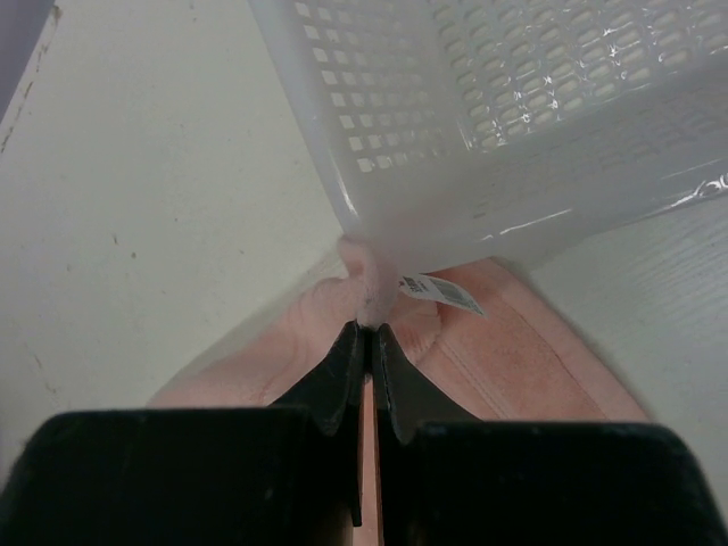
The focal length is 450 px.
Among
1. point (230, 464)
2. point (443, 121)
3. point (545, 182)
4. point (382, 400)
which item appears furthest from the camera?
point (443, 121)

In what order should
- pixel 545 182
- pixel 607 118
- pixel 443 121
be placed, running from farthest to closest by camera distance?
pixel 443 121 → pixel 607 118 → pixel 545 182

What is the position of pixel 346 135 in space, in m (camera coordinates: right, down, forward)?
(-0.012, -0.063, 0.194)

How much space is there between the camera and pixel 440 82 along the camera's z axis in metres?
0.259

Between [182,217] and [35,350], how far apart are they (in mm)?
328

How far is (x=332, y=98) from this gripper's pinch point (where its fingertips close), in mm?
107

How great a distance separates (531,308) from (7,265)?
582mm

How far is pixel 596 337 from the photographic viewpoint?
259 mm

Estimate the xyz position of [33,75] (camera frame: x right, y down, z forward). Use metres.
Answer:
(-0.320, -0.193, 0.417)

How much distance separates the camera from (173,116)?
356mm

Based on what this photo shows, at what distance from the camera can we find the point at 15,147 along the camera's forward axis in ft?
1.496

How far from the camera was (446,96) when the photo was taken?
26.0cm

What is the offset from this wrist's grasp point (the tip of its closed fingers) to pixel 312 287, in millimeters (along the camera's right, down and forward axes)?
(-44, -13, 182)

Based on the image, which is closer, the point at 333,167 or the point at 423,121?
the point at 333,167

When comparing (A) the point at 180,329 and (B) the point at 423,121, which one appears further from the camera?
(A) the point at 180,329

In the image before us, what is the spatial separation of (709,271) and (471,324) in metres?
0.126

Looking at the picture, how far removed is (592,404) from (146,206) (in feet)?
1.253

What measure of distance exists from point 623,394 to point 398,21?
9.87 inches

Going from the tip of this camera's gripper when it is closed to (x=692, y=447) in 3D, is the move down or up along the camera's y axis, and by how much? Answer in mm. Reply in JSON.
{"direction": "down", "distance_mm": 77}

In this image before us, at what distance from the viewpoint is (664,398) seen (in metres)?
0.252

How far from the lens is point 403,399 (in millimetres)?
86

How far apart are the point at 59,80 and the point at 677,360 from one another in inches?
20.91

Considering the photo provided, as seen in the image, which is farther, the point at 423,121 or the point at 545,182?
the point at 423,121

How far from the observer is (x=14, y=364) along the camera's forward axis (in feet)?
1.868

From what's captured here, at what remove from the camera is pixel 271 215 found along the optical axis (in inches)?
13.30

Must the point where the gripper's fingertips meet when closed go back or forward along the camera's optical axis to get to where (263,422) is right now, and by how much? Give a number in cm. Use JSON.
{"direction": "back", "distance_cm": 11.5}

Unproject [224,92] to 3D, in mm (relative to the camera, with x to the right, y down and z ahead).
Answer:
(-110, -139, 329)
